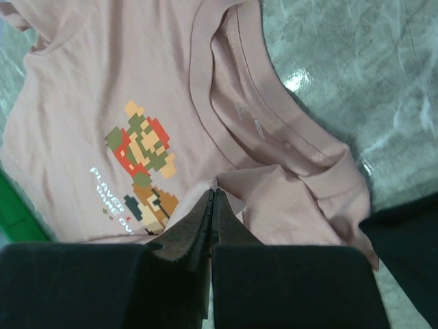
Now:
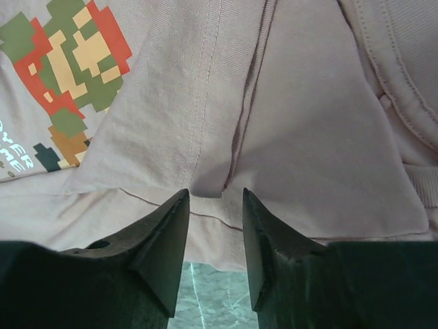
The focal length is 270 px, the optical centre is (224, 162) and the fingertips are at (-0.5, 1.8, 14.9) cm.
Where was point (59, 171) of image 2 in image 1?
[142, 215]
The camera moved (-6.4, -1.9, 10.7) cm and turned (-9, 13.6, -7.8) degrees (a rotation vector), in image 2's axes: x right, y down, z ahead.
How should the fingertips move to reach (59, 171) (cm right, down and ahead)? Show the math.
Same point in image 1: (142, 215)
Lens distortion: too large to triangulate
Estimated depth ≈ 23.3 cm
Right of the camera ≈ -14.4 cm
Down from the camera ≈ 0.7 cm
Offset = (right, down, depth) - fingertips = (-14.4, 0.7, 23.3) - (-0.5, 1.8, 14.9) = (-13.9, -1.1, 8.4) cm
Between the fingers? no
